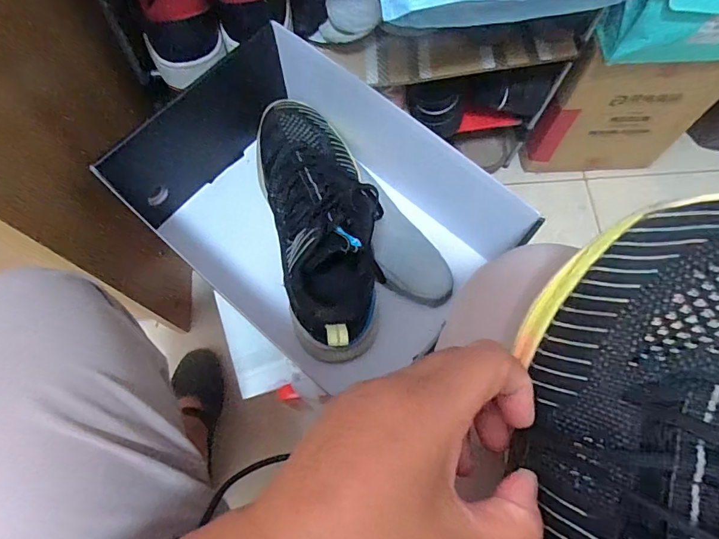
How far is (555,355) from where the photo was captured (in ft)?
0.69

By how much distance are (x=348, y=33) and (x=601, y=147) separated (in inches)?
18.47

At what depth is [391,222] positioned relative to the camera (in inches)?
20.47

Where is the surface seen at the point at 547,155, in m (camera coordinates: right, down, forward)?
(0.314, -0.192, 0.774)

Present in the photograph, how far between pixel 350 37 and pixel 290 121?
0.14 m

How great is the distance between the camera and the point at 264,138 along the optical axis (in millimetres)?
498

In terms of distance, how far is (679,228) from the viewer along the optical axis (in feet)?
0.64

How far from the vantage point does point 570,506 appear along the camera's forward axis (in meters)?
0.19

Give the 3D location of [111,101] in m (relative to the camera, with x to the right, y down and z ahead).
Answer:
(-0.291, -0.197, 0.520)

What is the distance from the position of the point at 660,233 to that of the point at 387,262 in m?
0.32

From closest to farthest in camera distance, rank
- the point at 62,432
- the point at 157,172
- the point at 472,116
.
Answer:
the point at 62,432
the point at 157,172
the point at 472,116

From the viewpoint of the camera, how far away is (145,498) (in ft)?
0.91

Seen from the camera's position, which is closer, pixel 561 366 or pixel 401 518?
pixel 401 518

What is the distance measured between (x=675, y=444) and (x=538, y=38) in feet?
1.75

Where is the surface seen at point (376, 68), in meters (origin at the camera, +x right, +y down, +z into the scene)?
(0.020, -0.257, 0.578)

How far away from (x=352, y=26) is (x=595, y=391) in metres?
0.50

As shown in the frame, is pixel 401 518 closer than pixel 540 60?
Yes

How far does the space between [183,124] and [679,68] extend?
24.69 inches

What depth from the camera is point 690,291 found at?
0.19 m

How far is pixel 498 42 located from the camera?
0.57 meters

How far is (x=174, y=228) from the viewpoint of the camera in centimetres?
51.6

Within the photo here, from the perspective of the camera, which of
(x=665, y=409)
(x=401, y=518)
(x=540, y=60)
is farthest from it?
(x=540, y=60)

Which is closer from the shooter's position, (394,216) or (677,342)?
(677,342)
